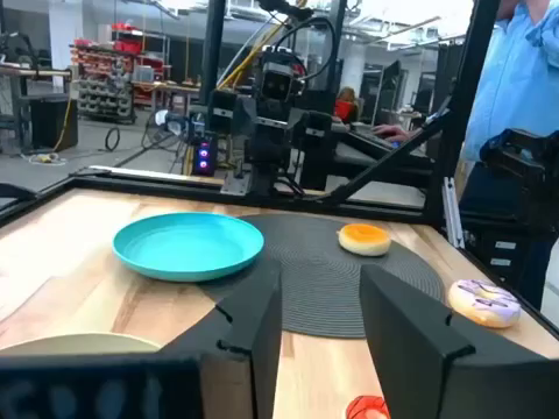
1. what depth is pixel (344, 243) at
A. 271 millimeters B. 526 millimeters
B. 526 millimeters
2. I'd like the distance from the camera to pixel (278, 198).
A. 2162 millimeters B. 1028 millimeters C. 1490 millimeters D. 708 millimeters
D. 708 millimeters
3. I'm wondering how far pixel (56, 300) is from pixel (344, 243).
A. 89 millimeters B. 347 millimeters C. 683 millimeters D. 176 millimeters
B. 347 millimeters
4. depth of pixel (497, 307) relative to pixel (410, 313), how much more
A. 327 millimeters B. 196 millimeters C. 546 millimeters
A. 327 millimeters
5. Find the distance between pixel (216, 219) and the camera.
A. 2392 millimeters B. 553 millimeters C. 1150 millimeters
B. 553 millimeters
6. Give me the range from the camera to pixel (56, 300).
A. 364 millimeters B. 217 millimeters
A. 364 millimeters
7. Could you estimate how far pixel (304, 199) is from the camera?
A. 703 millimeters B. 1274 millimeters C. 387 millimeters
A. 703 millimeters
